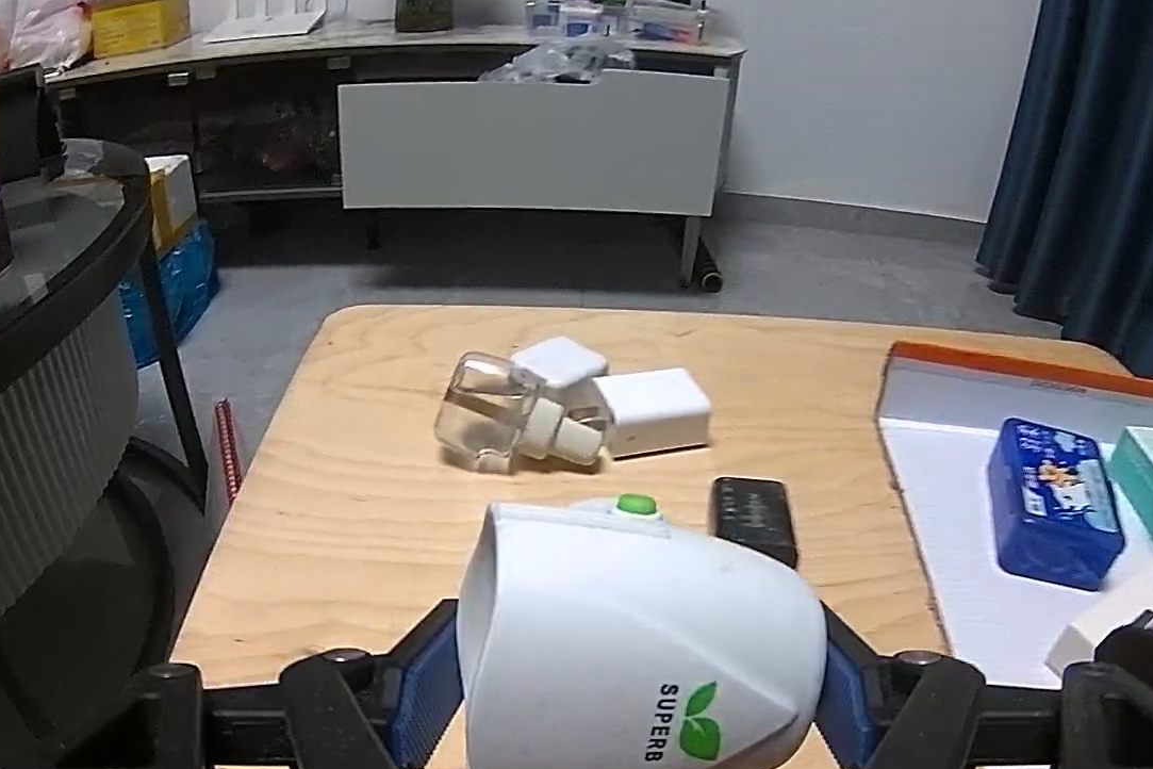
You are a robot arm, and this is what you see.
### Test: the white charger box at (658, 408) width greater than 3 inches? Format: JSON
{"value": false}

